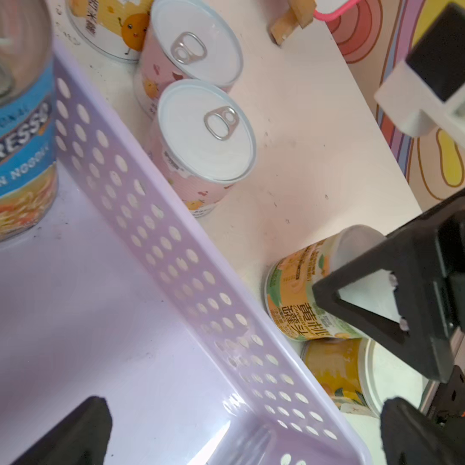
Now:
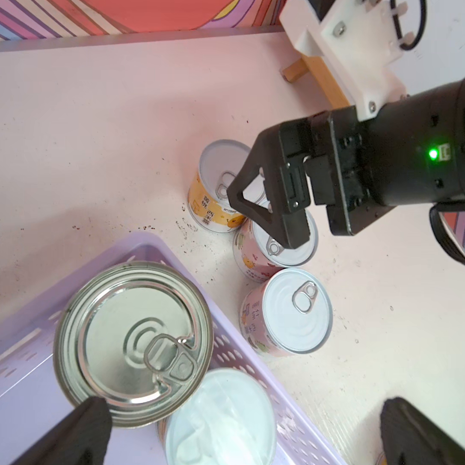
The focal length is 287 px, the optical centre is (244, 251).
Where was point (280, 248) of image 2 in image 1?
[192, 55]
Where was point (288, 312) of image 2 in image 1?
[198, 133]
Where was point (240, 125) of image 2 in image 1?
out of view
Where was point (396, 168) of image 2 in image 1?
moved
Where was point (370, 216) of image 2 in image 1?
moved
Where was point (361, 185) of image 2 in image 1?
moved
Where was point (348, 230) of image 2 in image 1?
moved
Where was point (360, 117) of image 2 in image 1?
moved
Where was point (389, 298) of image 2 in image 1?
[324, 186]
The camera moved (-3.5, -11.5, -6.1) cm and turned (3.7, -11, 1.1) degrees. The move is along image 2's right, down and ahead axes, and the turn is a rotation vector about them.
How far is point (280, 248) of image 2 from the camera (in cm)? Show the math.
Same point in image 1: (192, 55)
Lens distortion: small, but non-square pixels can throw off triangulation
Estimated depth ≈ 28.1 cm
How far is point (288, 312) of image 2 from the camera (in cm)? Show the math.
Same point in image 1: (198, 133)
Lens distortion: small, but non-square pixels can throw off triangulation
Estimated depth ≈ 26.2 cm
